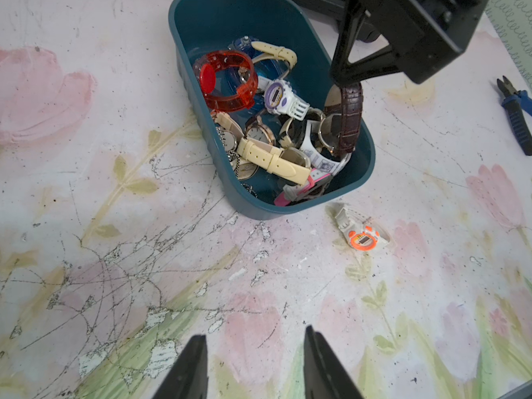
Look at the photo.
**Question:** In the direction the gripper is pointing, how far off is the storage box seen at (365, 158)?
[A] 8.0 inches [B] 3.8 inches
**Answer:** A

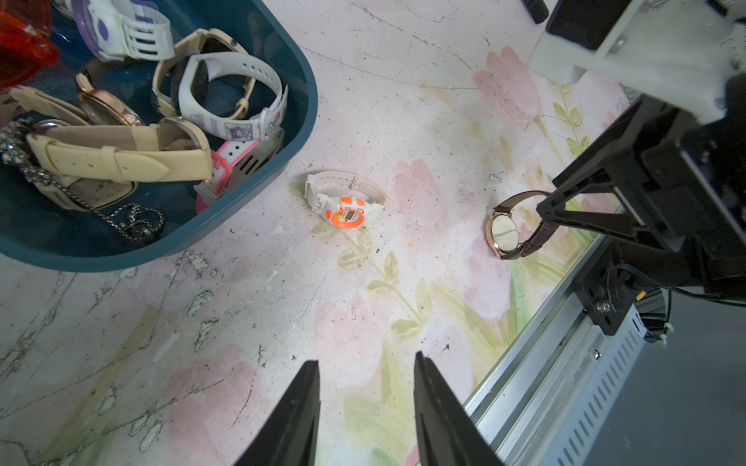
**Question:** In the direction the gripper is pointing, how far off is the orange bezel seen at (347, 225)?
[A] 2.2 inches [B] 7.6 inches [C] 5.0 inches [D] 3.3 inches
**Answer:** C

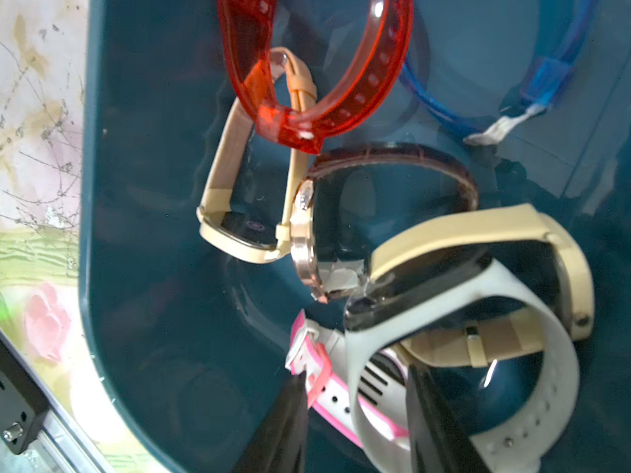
**Question:** In the direction the gripper is pointing, how far off is the pink-and-white watch seen at (332, 394), in inches?
**Answer:** 0.4 inches

